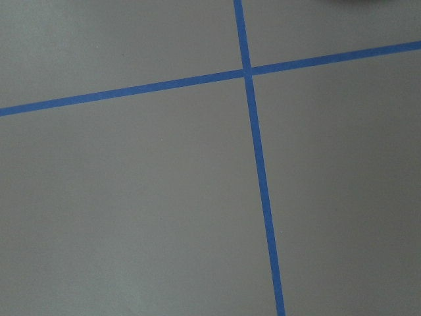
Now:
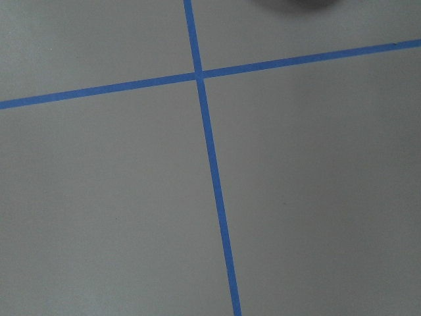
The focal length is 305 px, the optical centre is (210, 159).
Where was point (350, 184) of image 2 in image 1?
[408, 189]
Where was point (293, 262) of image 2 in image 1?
[343, 269]
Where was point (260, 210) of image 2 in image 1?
[308, 215]
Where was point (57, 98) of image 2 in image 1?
[103, 97]
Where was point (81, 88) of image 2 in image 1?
[127, 86]
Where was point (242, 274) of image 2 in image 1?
[288, 279]
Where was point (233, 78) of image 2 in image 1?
[284, 75]
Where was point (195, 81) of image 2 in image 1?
[243, 78]
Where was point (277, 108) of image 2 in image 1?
[331, 107]
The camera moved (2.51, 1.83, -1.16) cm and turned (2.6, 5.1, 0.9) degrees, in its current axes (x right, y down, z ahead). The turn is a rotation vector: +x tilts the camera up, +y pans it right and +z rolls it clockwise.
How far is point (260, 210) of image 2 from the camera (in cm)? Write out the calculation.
Match in image 1: (308, 215)
Lens distortion: small
Corrected for the turn = (308, 215) rotated by (-2.6, -5.1, -0.9) degrees = (281, 227)
Disparity in x = 281 - 260 = 21 px
Pixels from centre = 281 - 210 = 71 px
Depth = (focal length * move right - pixels from centre * move ahead) / disparity = (305 * 2.51 - 71 * (-1.16)) / 21 = (765.55 - (-82.36)) / 21 = 847.91 / 21 = 40.4 cm
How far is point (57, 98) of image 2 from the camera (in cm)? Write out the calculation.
Match in image 1: (103, 97)
Lens distortion: small
Corrected for the turn = (103, 97) rotated by (-2.6, -5.1, -0.9) degrees = (72, 111)
Disparity in x = 72 - 57 = 15 px
Pixels from centre = 72 - 210 = -138 px
Depth = (focal length * move right - pixels from centre * move ahead) / disparity = (305 * 2.51 - (-138) * (-1.16)) / 15 = (765.55 - 160.08) / 15 = 605.47 / 15 = 40.4 cm
